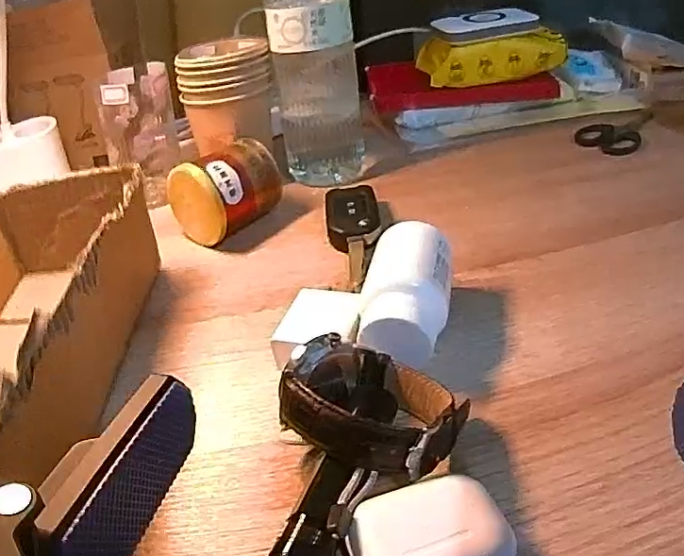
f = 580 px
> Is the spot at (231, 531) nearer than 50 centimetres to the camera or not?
Yes.
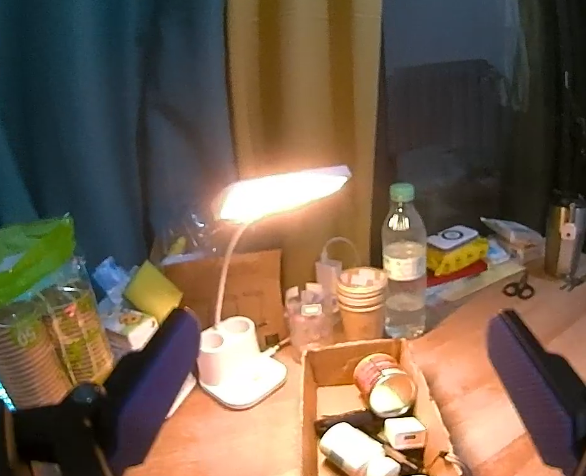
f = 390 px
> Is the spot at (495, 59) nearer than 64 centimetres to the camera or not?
No.
